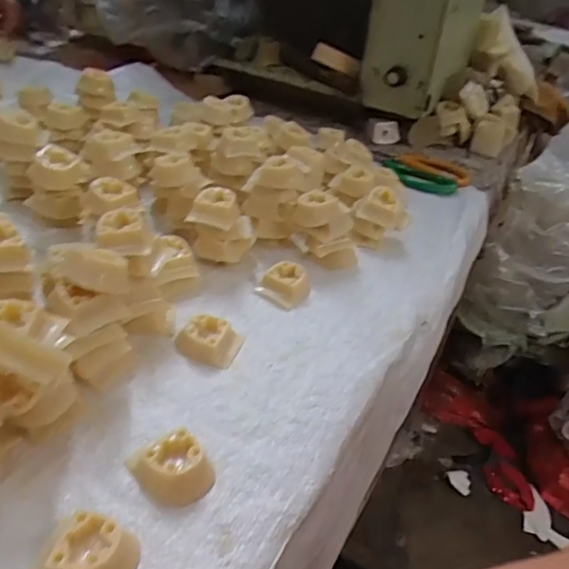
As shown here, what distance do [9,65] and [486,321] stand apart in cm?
102.9

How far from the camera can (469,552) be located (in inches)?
42.01

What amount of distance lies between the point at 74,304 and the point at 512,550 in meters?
1.07

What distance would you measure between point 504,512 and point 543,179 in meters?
0.69

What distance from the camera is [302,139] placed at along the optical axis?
2.010ft

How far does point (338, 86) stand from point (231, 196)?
0.40 metres

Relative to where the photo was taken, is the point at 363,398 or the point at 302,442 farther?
the point at 363,398

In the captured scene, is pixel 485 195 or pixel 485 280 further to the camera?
pixel 485 280

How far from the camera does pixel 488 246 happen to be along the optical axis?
1119 mm

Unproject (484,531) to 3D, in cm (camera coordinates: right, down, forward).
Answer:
(40.3, 50.0, 110.7)

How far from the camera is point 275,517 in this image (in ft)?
0.98

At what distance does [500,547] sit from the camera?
3.520 feet

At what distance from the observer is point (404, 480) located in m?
1.18

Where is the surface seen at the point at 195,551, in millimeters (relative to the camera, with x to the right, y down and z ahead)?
(-45, 135, 276)

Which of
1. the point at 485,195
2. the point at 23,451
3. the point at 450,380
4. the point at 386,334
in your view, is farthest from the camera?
the point at 450,380

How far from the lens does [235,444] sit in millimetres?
332

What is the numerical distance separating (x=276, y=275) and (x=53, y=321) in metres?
0.20

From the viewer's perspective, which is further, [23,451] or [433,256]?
[433,256]

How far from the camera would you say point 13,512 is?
0.28 m

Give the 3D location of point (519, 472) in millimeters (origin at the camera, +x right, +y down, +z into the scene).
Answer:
(517, 414, 1206)

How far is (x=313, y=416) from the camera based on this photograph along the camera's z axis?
14.02 inches

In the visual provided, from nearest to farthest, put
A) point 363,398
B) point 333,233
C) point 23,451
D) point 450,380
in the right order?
point 23,451, point 363,398, point 333,233, point 450,380

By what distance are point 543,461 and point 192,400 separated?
1073mm
